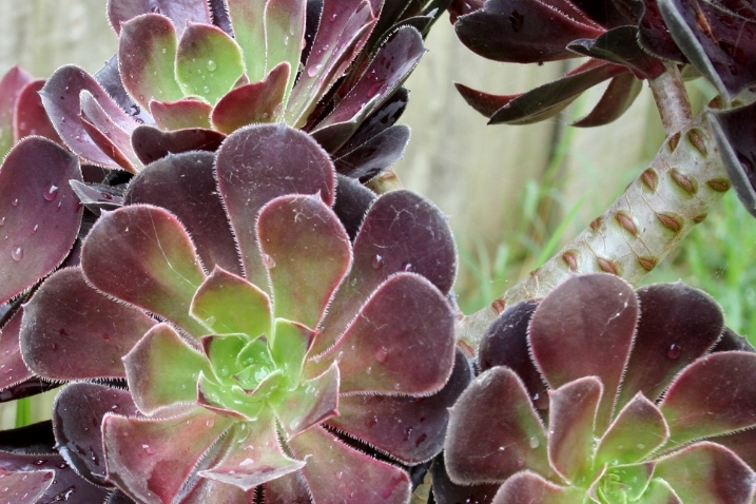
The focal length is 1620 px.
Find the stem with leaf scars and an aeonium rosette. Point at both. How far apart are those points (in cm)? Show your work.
Stem with leaf scars: pixel (633, 212), depth ~ 52.9 cm
Aeonium rosette: pixel (253, 355), depth ~ 51.9 cm
Difference in the image plane ~ 13.3 cm
Depth difference = 52.9 - 51.9 = 1.0 cm
Straight-line distance = sqrt(difference in the image plane**2 + depth difference**2) = sqrt(13.3**2 + 1.0**2) = 13.3 cm
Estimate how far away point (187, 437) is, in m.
0.49
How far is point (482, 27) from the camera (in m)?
0.54
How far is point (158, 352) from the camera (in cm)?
48.8
